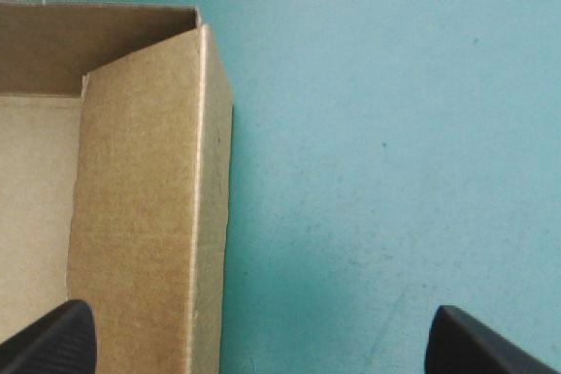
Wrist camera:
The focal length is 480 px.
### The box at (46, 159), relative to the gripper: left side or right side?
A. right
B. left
B

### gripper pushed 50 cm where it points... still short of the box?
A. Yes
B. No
B

